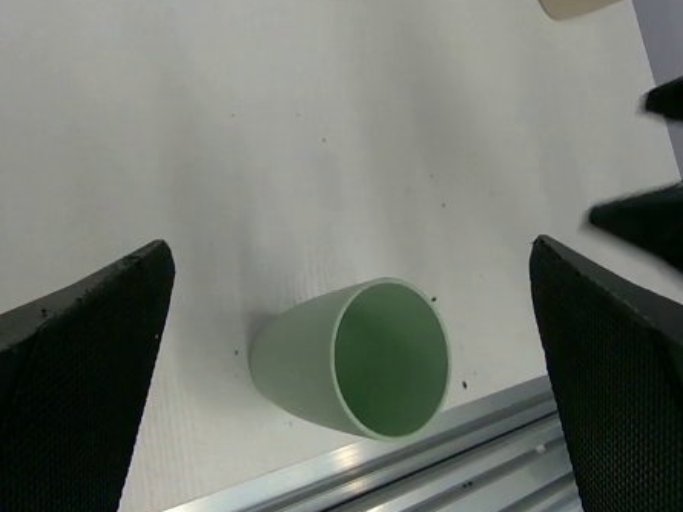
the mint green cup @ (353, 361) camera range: 14 inches
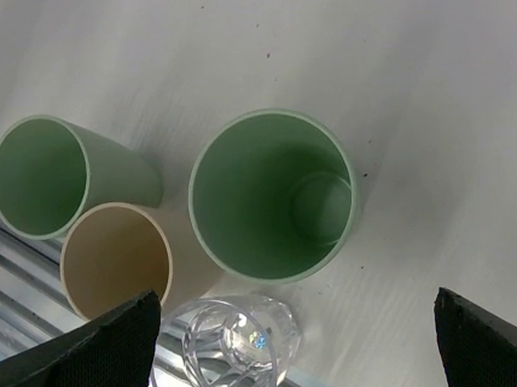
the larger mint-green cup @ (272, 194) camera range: 13 inches
